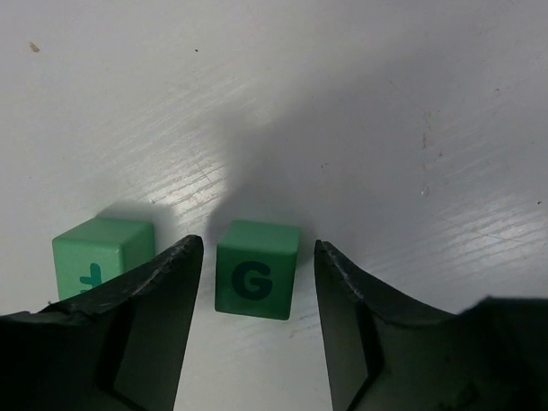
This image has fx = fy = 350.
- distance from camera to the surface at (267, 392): 18.1 cm
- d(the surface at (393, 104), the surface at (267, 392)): 15.1 cm
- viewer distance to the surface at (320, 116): 14.2 cm
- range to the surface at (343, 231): 15.4 cm
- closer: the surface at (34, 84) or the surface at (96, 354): The surface at (96, 354)
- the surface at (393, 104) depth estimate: 13.9 cm
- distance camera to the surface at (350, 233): 15.4 cm
